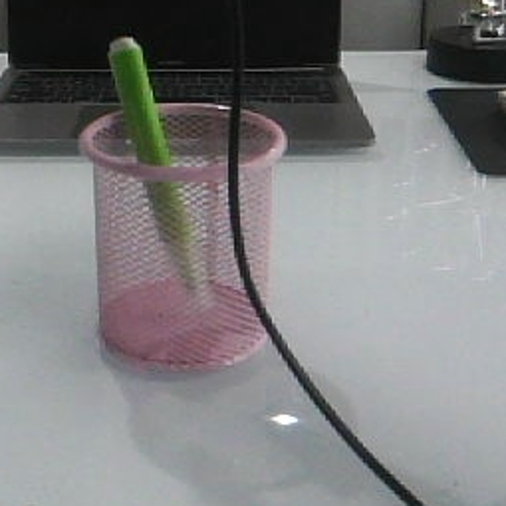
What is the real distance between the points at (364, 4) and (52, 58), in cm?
41.2
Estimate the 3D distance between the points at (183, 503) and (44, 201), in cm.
30.7
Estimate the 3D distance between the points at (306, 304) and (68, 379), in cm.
13.3
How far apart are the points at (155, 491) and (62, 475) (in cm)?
3.7
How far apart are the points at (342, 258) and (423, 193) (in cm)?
11.4
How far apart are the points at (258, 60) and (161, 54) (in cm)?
8.8
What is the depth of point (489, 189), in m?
0.637
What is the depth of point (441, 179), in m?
0.660
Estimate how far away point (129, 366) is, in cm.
43.4
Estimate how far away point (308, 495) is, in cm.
36.2
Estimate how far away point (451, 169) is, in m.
0.672
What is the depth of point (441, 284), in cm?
51.4
